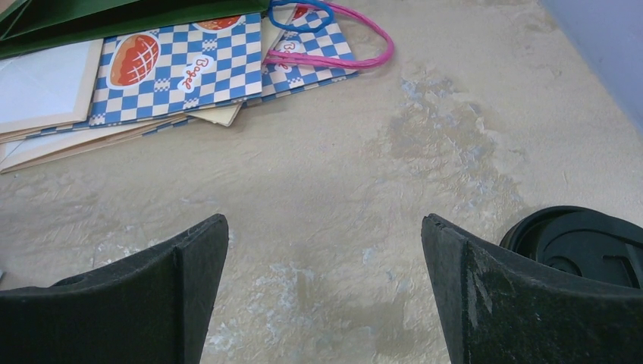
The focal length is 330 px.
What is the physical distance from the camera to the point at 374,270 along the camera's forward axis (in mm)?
197

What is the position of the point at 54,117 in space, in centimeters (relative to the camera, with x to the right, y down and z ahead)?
(-19.8, -5.0, 23.5)

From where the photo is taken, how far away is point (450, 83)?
0.868 feet

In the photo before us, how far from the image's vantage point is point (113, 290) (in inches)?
2.75

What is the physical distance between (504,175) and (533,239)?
5.8 cm

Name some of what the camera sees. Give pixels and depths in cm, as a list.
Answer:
- black lid (584,239): 17.7 cm

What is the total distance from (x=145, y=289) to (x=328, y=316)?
0.123 meters

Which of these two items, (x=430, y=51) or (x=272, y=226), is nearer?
(x=272, y=226)

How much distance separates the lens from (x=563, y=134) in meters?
0.240

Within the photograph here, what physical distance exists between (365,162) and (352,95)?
0.062 metres

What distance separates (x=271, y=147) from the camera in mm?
239

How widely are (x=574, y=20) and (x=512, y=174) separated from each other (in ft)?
0.693

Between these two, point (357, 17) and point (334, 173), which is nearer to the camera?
point (334, 173)

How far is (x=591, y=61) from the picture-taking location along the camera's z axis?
295 mm

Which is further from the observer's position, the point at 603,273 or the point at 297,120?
the point at 297,120

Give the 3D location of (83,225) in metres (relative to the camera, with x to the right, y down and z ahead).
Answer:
(-0.161, 0.025, 0.214)

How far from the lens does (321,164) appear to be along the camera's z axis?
0.761 ft

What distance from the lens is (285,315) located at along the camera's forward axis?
18.7cm
